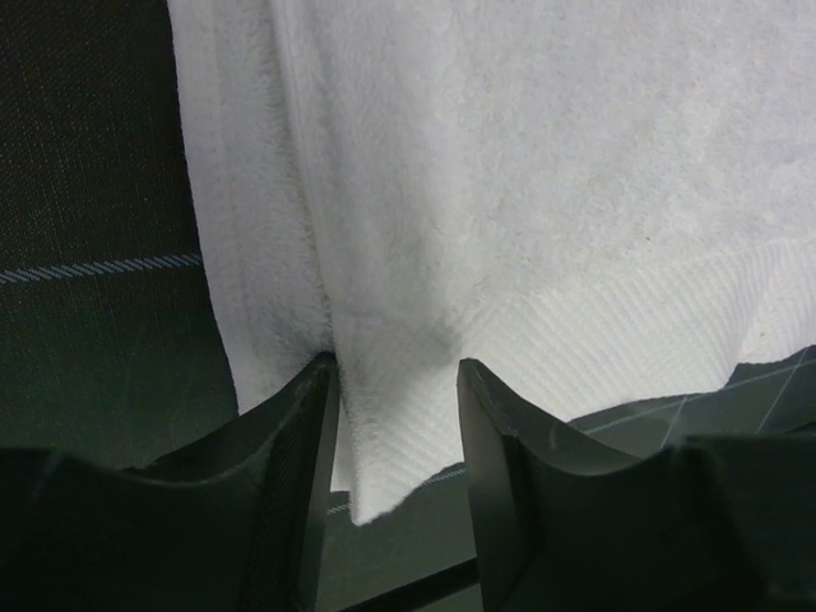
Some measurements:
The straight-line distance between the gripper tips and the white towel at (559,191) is 74 mm.
